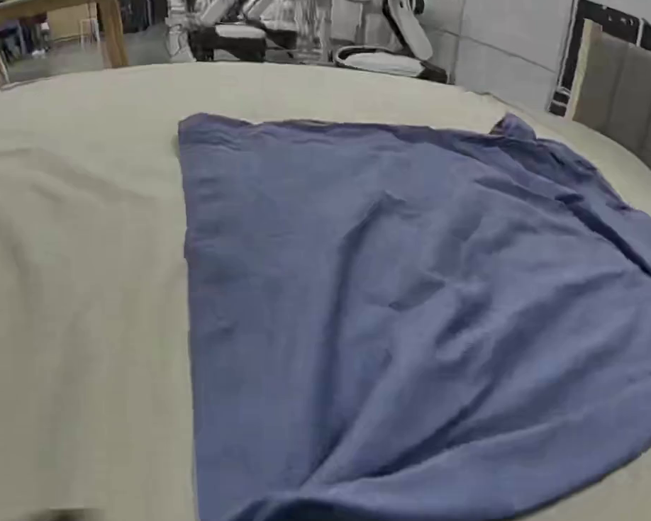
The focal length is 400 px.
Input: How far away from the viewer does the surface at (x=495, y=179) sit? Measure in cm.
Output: 42.1 cm, roughly.
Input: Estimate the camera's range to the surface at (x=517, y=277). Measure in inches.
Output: Approximately 11.3 in.
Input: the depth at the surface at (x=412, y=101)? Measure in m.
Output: Approximately 0.778 m.
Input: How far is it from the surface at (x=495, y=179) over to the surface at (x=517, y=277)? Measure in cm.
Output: About 17.1 cm apart.
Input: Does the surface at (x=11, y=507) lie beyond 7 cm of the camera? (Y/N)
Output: Y
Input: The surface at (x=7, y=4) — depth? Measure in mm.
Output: The surface at (x=7, y=4) sits about 1087 mm away.
